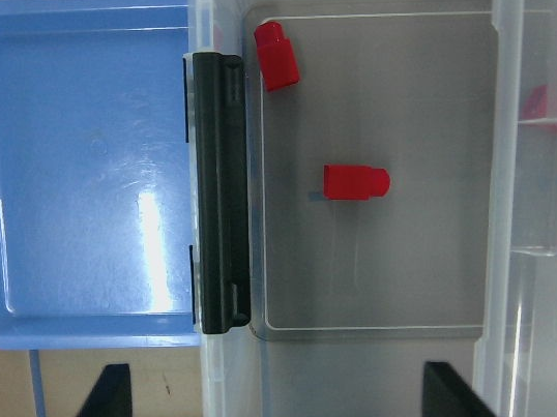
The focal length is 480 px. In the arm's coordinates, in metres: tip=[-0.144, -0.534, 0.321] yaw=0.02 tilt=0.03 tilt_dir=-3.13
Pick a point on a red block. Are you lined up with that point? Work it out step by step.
Red block: at (347, 182)
Going straight down, the gripper lands at: (265, 219)
Offset right in the picture ≈ 0.075 m
Offset up in the picture ≈ 0.040 m
Picture right, in the arm's axes = (cos(yaw), sin(yaw)) = (cos(0.02), sin(0.02)) = (1.000, 0.020)
Picture up, in the arm's axes = (-sin(yaw), cos(yaw)) = (-0.020, 1.000)
Move = offset right × picture right + offset up × picture up = 0.075 × (1.000, 0.020) + 0.040 × (-0.020, 1.000) = (0.074, 0.042) m
New position = tip + move = (-0.144, -0.534) + (0.074, 0.042) = (-0.070, -0.492) m
Length of the move = √(0.074² + 0.042²) = 0.085 m
Lined up (within 0.02 m)? 0.085 ≥ 0.02, so no
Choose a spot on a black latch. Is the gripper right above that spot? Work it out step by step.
Black latch: at (217, 73)
Going straight down, the gripper lands at: (265, 219)
Offset right in the picture ≈ -0.032 m
Offset up in the picture ≈ 0.119 m
Picture right, in the arm's axes = (cos(yaw), sin(yaw)) = (cos(0.02), sin(0.02)) = (1.000, 0.020)
Picture up, in the arm's axes = (-sin(yaw), cos(yaw)) = (-0.020, 1.000)
Move = offset right × picture right + offset up × picture up = -0.032 × (1.000, 0.020) + 0.119 × (-0.020, 1.000) = (-0.034, 0.118) m
New position = tip + move = (-0.144, -0.534) + (-0.034, 0.118) = (-0.178, -0.416) m
Length of the move = √((-0.034)² + 0.118²) = 0.123 m
Lined up (within 0.02 m)? 0.123 ≥ 0.02, so no
